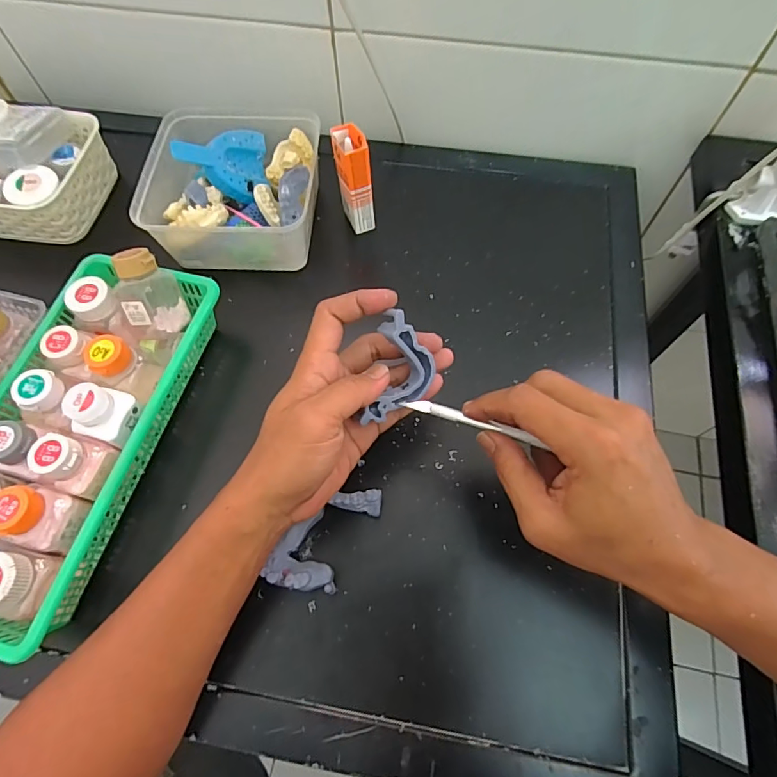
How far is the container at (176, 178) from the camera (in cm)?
47.1
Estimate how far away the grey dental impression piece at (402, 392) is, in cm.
32.9
